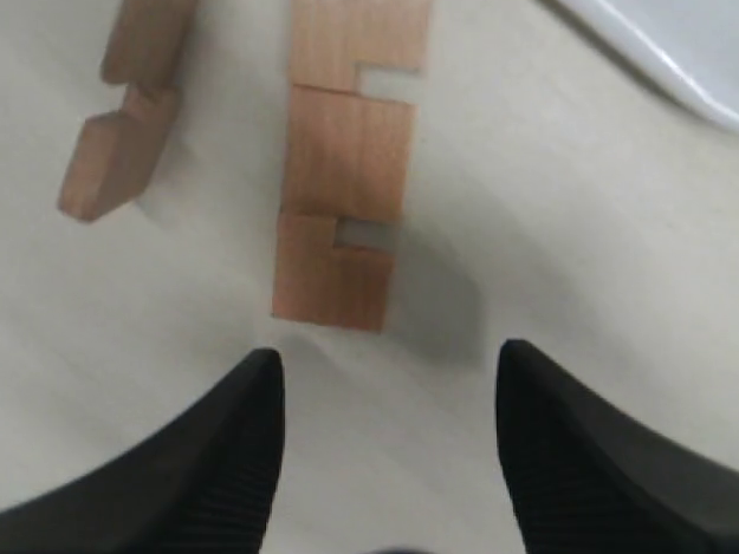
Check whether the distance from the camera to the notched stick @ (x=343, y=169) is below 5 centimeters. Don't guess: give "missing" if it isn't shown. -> no
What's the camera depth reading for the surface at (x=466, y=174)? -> 12.3 centimeters
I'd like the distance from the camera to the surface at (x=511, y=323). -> 13.7 centimeters
